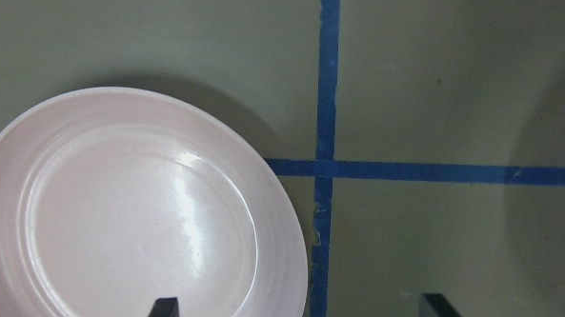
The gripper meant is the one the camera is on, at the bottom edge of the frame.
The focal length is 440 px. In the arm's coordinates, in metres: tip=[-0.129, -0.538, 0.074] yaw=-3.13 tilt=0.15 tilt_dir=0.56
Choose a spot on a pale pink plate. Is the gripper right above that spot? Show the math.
Pale pink plate: at (117, 200)
Spot straight below the gripper: (306, 219)
Error right in the picture ≈ -0.112 m
Error up in the picture ≈ 0.011 m
Picture right, in the arm's axes = (cos(yaw), sin(yaw)) = (cos(-3.13), sin(-3.13)) = (-1.000, -0.012)
Picture up, in the arm's axes = (-sin(yaw), cos(yaw)) = (0.012, -1.000)
Move = error right × picture right + error up × picture up = -0.112 × (-1.000, -0.012) + 0.011 × (0.012, -1.000) = (0.112, -0.010) m
Target = tip + move = (-0.129, -0.538) + (0.112, -0.010) = (-0.017, -0.548) m
Length of the move = √(0.112² + (-0.010)²) = 0.112 m
Lined up (within 0.02 m)? 0.112 ≥ 0.02, so no
